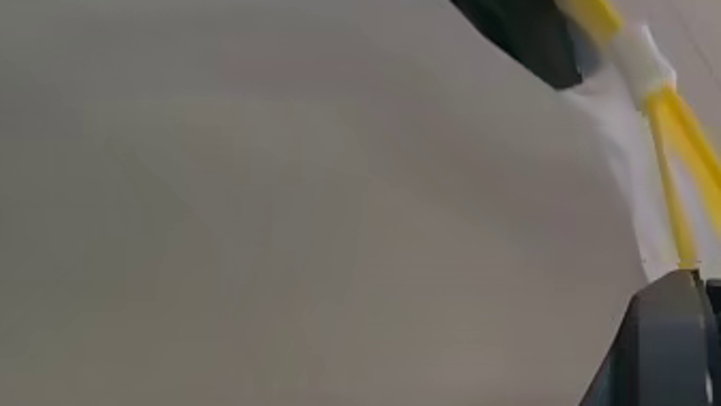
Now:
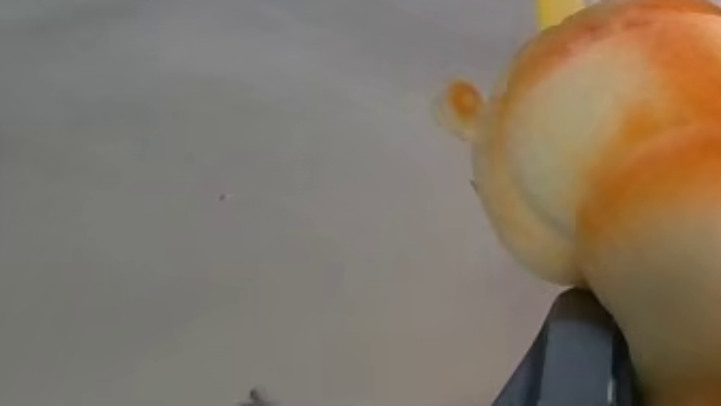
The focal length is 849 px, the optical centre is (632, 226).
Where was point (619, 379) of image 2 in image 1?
on the gripper
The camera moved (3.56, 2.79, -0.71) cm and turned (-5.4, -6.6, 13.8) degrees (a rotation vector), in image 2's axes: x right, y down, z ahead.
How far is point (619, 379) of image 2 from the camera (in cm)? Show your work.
Same point in image 1: it moves with the camera, so can't triangulate
Estimated depth ≈ 7.0 cm
